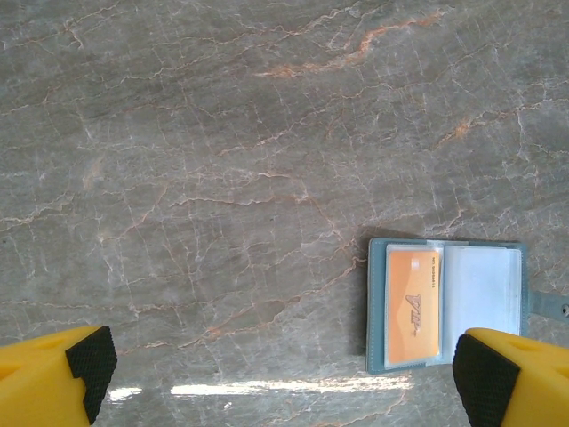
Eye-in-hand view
Operator: Along the approach vector, what's the offset from the TCP to the card holder near (423, 306)? Use cm. Use a full sentence.
Robot: The remaining forward travel before the fingers are even with the card holder near (423, 306) is 15.5 cm.
Operator: In the direction the gripper is pointing, how far off is the tan credit card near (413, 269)? Use cm. Use a full sentence.
Robot: Along the gripper's pointing direction, the tan credit card lies ahead of the fingertips by 16.5 cm.
Operator: sideways move needed to align with the card holder near (423, 306)? Use cm. Use a full sentence.
Robot: The left/right displacement of the card holder near (423, 306) relative to the tool tip is 11.3 cm to the right.
